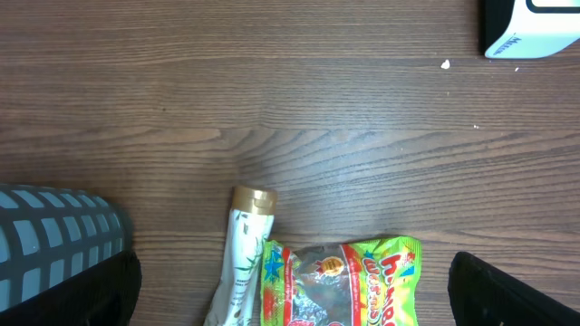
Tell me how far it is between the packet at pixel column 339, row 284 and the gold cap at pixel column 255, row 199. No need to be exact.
Estimated: 5 inches.

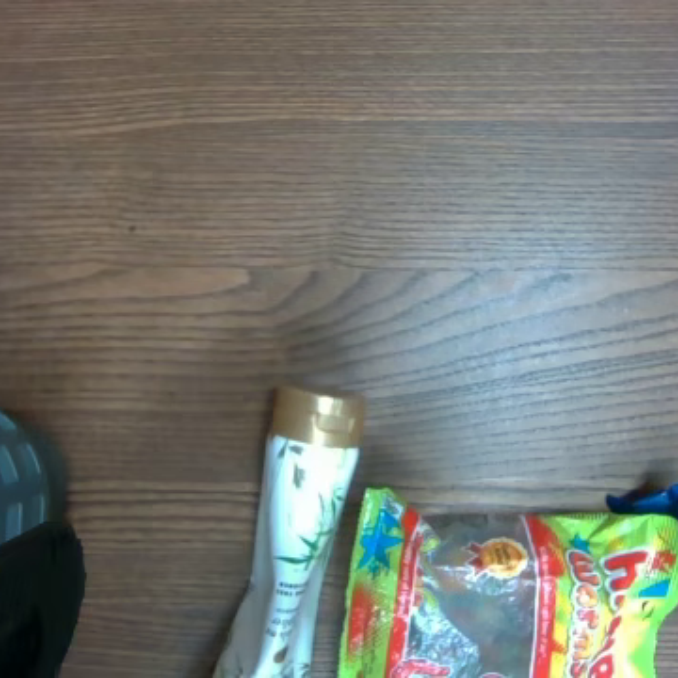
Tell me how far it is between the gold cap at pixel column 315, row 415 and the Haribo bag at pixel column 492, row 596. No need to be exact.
Estimated: 5 inches.

